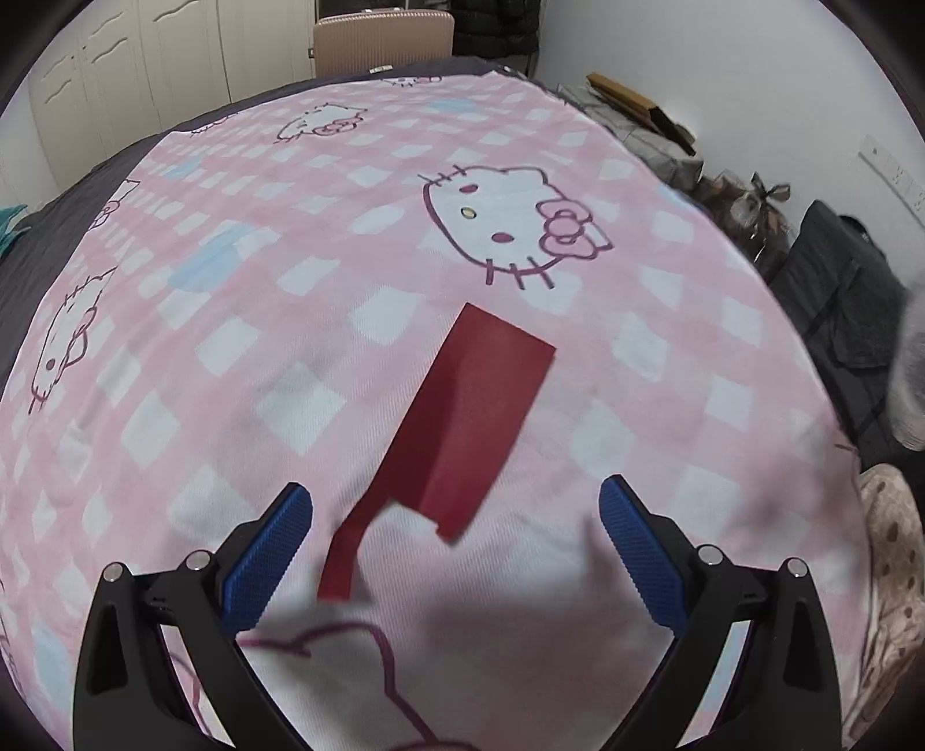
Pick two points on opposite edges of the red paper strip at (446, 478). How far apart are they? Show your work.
True size: about 4.5 cm
Opposite edges: (390, 446), (483, 499)
Size in the image = sqrt((483 - 390)^2 + (499 - 446)^2) = 107 px
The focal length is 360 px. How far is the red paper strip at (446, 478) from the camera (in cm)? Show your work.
Depth = focal length * true size / size in the image = 360 * 4.5 / 107 = 15.1 cm
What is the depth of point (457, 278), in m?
0.202
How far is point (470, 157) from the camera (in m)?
0.295
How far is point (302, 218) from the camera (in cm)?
23.9
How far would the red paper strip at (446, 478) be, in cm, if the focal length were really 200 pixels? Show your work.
Depth = focal length * true size / size in the image = 200 * 4.5 / 107 = 8.4 cm
